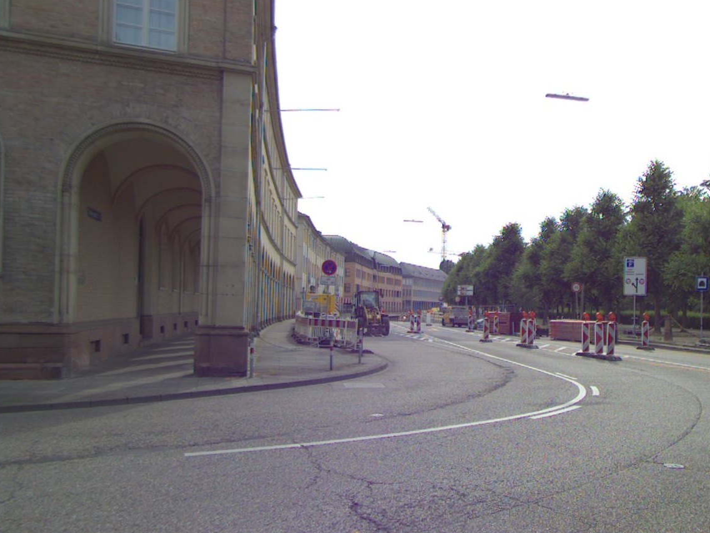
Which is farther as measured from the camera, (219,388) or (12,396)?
(219,388)

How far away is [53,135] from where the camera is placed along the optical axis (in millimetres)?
12238

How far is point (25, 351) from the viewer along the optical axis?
38.9 ft

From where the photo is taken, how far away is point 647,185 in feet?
129

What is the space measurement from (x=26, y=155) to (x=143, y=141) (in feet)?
11.3

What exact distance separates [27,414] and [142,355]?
23.0 ft

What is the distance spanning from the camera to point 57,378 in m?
11.4

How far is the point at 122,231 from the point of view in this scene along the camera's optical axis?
17523 mm

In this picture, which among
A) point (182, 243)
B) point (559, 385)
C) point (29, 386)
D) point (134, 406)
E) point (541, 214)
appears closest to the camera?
point (134, 406)

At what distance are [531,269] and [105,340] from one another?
49.4 m

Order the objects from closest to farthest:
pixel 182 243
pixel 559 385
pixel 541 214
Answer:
pixel 559 385 → pixel 182 243 → pixel 541 214

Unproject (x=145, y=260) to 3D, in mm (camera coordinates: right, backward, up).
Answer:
(-6874, -21502, 155)

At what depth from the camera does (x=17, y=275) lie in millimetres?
11952

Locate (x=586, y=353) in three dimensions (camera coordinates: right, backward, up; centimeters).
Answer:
(802, -2043, -287)

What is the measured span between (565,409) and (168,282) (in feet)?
65.7

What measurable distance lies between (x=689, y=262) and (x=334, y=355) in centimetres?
2441

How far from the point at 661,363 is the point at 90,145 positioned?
15303 mm

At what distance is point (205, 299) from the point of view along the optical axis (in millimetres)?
12641

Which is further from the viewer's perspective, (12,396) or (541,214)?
(541,214)

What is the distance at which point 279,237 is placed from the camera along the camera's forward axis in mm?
55997

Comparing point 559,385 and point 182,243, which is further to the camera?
point 182,243

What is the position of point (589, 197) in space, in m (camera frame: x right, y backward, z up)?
(18.37, -46.65, 5.19)

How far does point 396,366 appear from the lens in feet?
51.1
